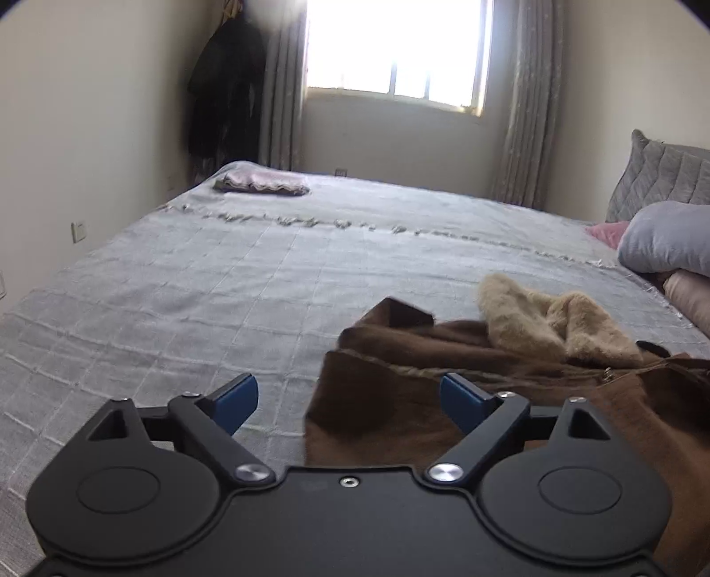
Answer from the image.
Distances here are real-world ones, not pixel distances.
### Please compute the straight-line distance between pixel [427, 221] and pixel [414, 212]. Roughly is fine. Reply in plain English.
The real-world distance between pixel [427, 221] and pixel [414, 212] is approximately 3 inches.

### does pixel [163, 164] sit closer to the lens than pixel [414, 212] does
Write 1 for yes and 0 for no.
0

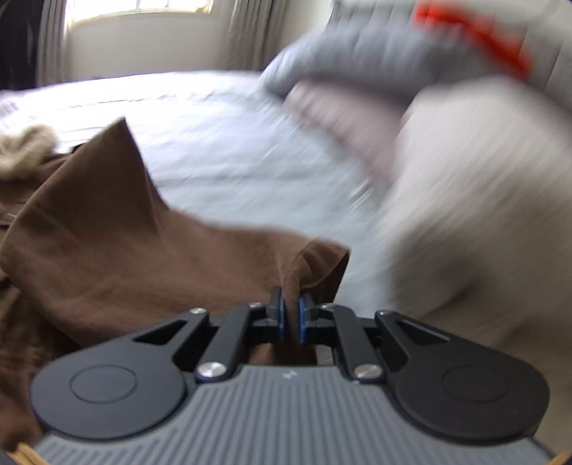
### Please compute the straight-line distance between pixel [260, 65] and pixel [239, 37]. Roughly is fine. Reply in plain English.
The real-world distance between pixel [260, 65] and pixel [239, 37] is approximately 14 inches.

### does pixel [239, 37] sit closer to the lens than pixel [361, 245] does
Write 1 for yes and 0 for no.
0

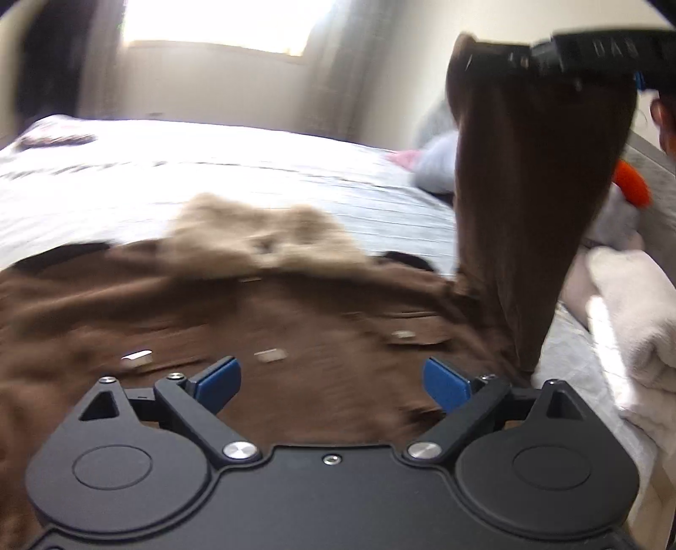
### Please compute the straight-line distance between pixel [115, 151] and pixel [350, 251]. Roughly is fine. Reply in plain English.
The real-world distance between pixel [115, 151] and pixel [350, 251] is approximately 28 inches.

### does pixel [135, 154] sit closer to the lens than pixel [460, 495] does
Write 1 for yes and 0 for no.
0

